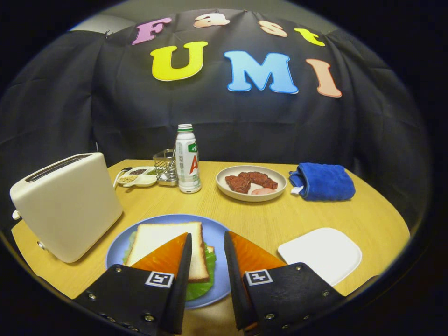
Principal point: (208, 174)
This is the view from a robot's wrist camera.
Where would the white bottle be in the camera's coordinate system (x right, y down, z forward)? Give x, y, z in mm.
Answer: -54, -79, 372
